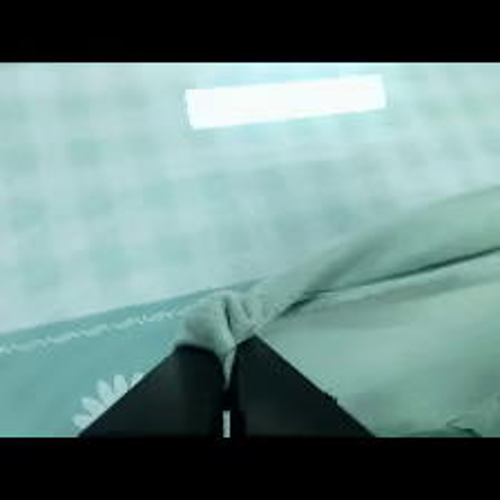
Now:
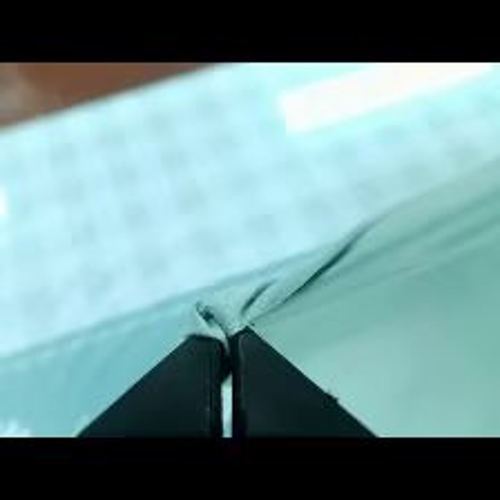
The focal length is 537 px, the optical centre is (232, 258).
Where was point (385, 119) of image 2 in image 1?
[301, 150]
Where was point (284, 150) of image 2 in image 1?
[192, 163]
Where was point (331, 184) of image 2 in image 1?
[239, 211]
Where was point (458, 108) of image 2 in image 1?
[372, 154]
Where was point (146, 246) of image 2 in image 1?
[13, 251]
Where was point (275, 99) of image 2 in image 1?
[189, 102]
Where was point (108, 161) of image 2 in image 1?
out of view
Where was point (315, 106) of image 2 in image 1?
[232, 120]
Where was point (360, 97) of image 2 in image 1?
[279, 120]
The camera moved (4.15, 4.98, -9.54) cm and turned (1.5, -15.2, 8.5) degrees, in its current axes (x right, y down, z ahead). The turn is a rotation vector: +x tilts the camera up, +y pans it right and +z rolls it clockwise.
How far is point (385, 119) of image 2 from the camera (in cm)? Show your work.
Same point in image 1: (301, 150)
Lens distortion: small
Without the rotation = (301, 150) rotated by (-1.5, 15.2, -8.5) degrees = (436, 137)
Shift in x = 436 - 385 = 51 px
Pixels from centre = 436 - 232 = 204 px
Depth = (focal length * move right - pixels from centre * move ahead) / shift = (537 * 4.15 - 204 * (-9.54)) / 51 = (2228.55 - (-1946.16)) / 51 = 4174.71 / 51 = 81.9 cm
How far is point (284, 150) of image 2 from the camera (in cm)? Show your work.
Same point in image 1: (192, 163)
Lens distortion: small
Without the rotation = (192, 163) rotated by (-1.5, 15.2, -8.5) degrees = (322, 173)
Shift in x = 322 - 284 = 38 px
Pixels from centre = 322 - 232 = 90 px
Depth = (focal length * move right - pixels from centre * move ahead) / shift = (537 * 4.15 - 90 * (-9.54)) / 38 = (2228.55 - (-858.6)) / 38 = 3087.15 / 38 = 81.2 cm
